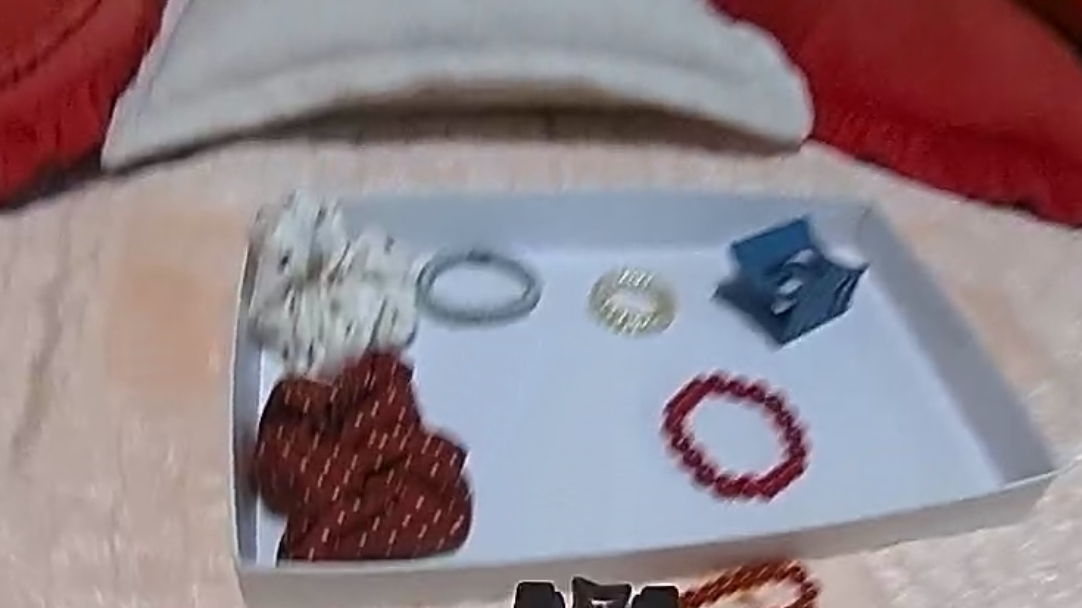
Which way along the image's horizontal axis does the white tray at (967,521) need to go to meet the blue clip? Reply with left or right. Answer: left
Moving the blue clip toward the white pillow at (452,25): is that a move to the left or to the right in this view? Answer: left
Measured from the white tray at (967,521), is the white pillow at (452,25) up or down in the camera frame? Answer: up
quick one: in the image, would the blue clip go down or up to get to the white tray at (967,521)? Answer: down
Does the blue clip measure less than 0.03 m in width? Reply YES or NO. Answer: NO
